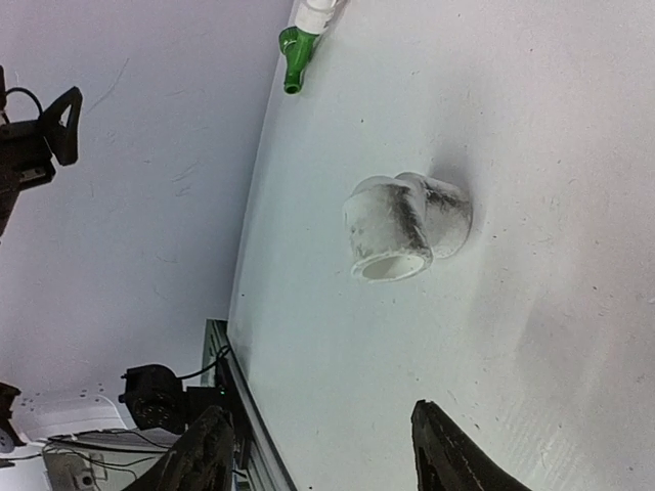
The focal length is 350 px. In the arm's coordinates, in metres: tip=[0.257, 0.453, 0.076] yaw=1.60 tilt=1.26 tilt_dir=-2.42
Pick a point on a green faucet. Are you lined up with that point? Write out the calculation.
Green faucet: at (297, 43)
Going straight down, the gripper lands at: (491, 396)
Gap right in the picture: about -0.142 m
Gap up in the picture: about 0.353 m
Picture right, in the arm's axes = (cos(yaw), sin(yaw)) = (cos(1.60), sin(1.60)) = (-0.029, 1.000)
Picture up, in the arm's axes = (-sin(yaw), cos(yaw)) = (-1.000, -0.029)
Move = gap right * picture right + gap up * picture up = -0.142 * (-0.029, 1.000) + 0.353 * (-1.000, -0.029) = (-0.349, -0.152) m
Goal = tip + move = (0.257, 0.453) + (-0.349, -0.152) = (-0.092, 0.301) m
Length of the move = sqrt((-0.349)^2 + (-0.152)^2) = 0.381 m
Lined up (within 0.02 m)? 0.381 >= 0.02, so no
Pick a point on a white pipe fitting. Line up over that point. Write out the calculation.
White pipe fitting: at (407, 220)
Going straight down, the gripper lands at: (491, 396)
Gap right in the picture: about 0.002 m
Gap up in the picture: about 0.069 m
Picture right, in the arm's axes = (cos(yaw), sin(yaw)) = (cos(1.60), sin(1.60)) = (-0.029, 1.000)
Picture up, in the arm's axes = (-sin(yaw), cos(yaw)) = (-1.000, -0.029)
Move = gap right * picture right + gap up * picture up = 0.002 * (-0.029, 1.000) + 0.069 * (-1.000, -0.029) = (-0.069, 0.000) m
Goal = tip + move = (0.257, 0.453) + (-0.069, 0.000) = (0.188, 0.453) m
Length of the move = sqrt((-0.069)^2 + 0.000^2) = 0.069 m
Lined up before moving (within 0.02 m)? 0.069 >= 0.02, so no
